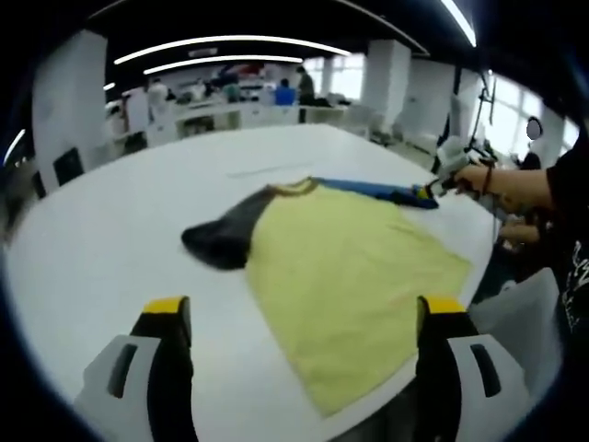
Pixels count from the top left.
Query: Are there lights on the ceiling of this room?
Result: Yes, long bright strips of light run across the dark ceiling.
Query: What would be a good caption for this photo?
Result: A gripper's-eye view of a shirt spread on a white table in a busy workspace.
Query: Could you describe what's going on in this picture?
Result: A wide-angle, somewhat blurry view shows a garment lying on a big white table, with two gripper fingers in the foreground. Someone at the right reaches toward the table holding a device. Behind them is a bright, busy office or workshop with people, desks and long ceiling lights.
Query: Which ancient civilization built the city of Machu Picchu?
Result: Machu Picchu was built by the Inca in the 15th century.
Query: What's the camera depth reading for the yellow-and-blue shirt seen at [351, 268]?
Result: 28.2 cm
